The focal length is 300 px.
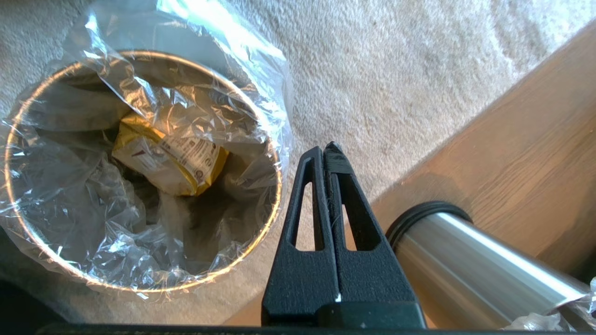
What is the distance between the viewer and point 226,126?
0.232m

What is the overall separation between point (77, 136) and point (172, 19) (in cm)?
15.3

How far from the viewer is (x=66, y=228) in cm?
24.8

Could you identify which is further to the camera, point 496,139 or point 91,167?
point 496,139

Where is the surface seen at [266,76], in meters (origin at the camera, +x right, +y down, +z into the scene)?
(-0.027, -0.076, 0.243)

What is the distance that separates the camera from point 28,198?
0.226 m

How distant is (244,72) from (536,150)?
73.3cm

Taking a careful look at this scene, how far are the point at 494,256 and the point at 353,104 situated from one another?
13.50 inches

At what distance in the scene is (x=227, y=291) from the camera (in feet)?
1.983

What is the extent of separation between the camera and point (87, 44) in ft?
0.634

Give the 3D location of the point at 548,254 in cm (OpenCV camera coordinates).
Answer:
(63.7, 21.7, 76.5)

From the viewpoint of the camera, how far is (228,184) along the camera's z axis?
15.22 inches

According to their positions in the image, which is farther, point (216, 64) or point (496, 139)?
point (496, 139)

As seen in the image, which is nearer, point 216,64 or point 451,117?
point 216,64

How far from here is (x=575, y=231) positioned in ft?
2.500

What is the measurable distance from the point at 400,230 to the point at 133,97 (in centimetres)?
56.8

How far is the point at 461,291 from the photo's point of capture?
478mm
